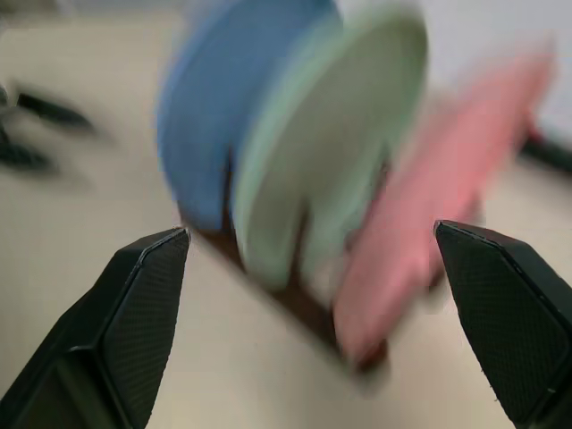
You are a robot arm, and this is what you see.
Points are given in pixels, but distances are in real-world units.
How far is it from the spot at column 384, row 353 over to the spot at column 537, row 332? Roughly is fine. Answer in a sentence.
I get 18 centimeters.
From the camera, how far is the spot at column 131, row 279? Roughly is fine. Answer in a sentence.
The spot at column 131, row 279 sits about 7 centimeters away.
the depth at the spot at column 528, row 290? Roughly is fine. Tell me briefly.
6 centimeters from the camera.
